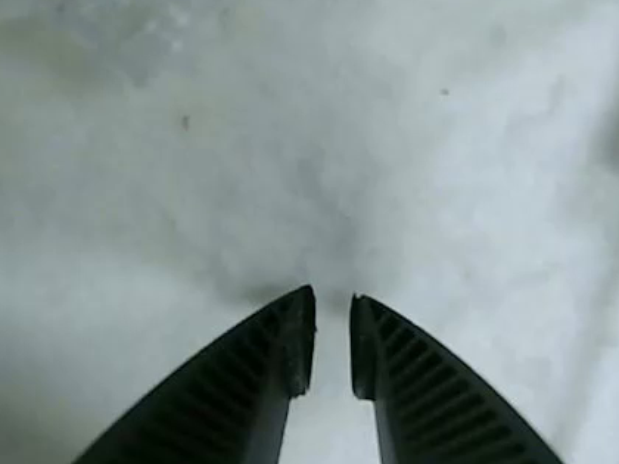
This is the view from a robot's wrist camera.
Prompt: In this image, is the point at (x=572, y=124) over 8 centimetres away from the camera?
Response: yes

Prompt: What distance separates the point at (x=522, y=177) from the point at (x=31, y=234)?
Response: ~9.3 centimetres

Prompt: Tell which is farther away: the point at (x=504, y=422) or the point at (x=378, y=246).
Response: The point at (x=378, y=246), I'd say.

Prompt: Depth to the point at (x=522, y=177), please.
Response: 11.9 centimetres, roughly.

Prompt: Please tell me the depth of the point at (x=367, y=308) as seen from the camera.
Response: The depth is 12.3 centimetres.

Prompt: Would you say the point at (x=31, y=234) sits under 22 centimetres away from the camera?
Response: yes

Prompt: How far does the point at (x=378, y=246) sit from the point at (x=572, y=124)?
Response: That's roughly 4.2 centimetres.

